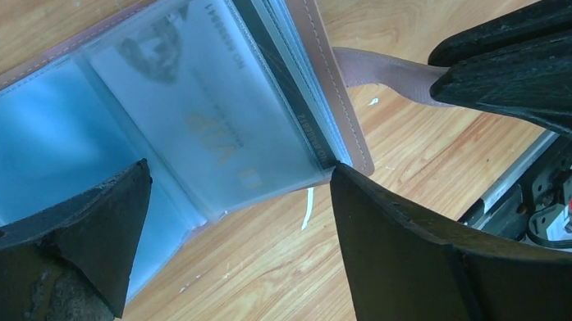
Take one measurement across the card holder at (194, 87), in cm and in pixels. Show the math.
True span ≈ 9.8 cm
Edges: (81, 34), (187, 238)
Apparent span = √((187 − 81)² + (238 − 34)²) = 230 px
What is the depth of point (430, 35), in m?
0.224
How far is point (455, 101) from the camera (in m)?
0.101
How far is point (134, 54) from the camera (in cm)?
12.4
